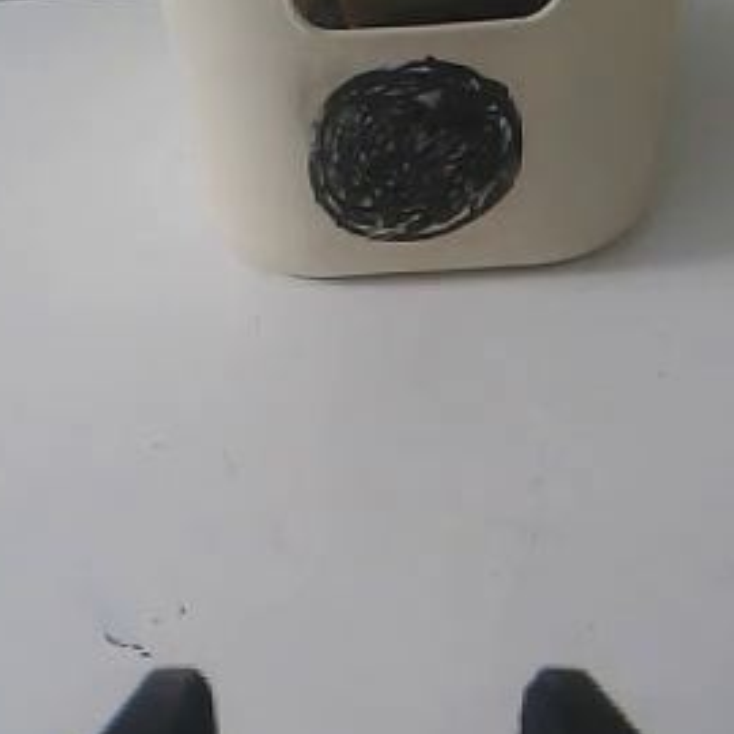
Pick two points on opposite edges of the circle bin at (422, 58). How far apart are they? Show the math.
Real size ≈ 14.0 cm
Edge pixels: (175, 46), (675, 46)
Apparent size = 675 - 175 = 500 px
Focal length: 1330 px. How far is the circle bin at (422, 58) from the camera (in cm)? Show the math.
Distance = focal length * real size / apparent size = 1330 * 14.0 / 500 = 37.2 cm
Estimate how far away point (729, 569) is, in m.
0.31
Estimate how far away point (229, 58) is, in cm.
36.5
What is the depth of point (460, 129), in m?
0.37
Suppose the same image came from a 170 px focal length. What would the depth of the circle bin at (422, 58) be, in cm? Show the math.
Distance = focal length * real size / apparent size = 170 * 14.0 / 500 = 4.8 cm
